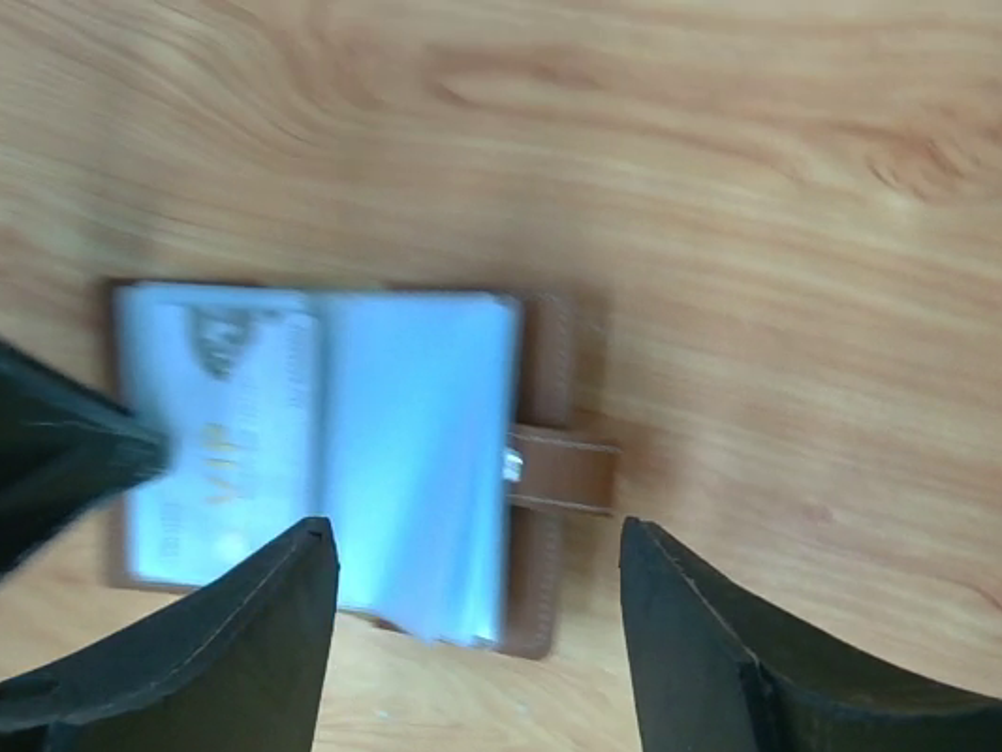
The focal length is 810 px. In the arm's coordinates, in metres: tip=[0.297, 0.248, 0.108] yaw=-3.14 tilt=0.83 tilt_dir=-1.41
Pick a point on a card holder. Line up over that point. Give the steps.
Card holder: at (564, 461)
Spot straight below the gripper: (502, 497)
Error right in the picture ≈ 0.016 m
Error up in the picture ≈ 0.009 m
Picture right, in the arm's axes = (cos(yaw), sin(yaw)) = (cos(-3.14), sin(-3.14)) = (-1.000, -0.002)
Picture up, in the arm's axes = (-sin(yaw), cos(yaw)) = (0.002, -1.000)
Move = error right × picture right + error up × picture up = 0.016 × (-1.000, -0.002) + 0.009 × (0.002, -1.000) = (-0.016, -0.009) m
New position = tip + move = (0.297, 0.248) + (-0.016, -0.009) = (0.281, 0.239) m
Distance to move = √((-0.016)² + (-0.009)²) = 0.018 m
Lined up before moving (within 0.02 m)? 0.018 < 0.02, so yes
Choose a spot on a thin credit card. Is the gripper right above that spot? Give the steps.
Thin credit card: at (222, 346)
Spot straight below the gripper: (502, 497)
Error right in the picture ≈ -0.089 m
Error up in the picture ≈ 0.042 m
Picture right, in the arm's axes = (cos(yaw), sin(yaw)) = (cos(-3.14), sin(-3.14)) = (-1.000, -0.002)
Picture up, in the arm's axes = (-sin(yaw), cos(yaw)) = (0.002, -1.000)
Move = error right × picture right + error up × picture up = -0.089 × (-1.000, -0.002) + 0.042 × (0.002, -1.000) = (0.089, -0.042) m
New position = tip + move = (0.297, 0.248) + (0.089, -0.042) = (0.386, 0.206) m
Distance to move = √(0.089² + (-0.042)²) = 0.098 m
Lined up (within 0.02 m)? 0.098 ≥ 0.02, so no
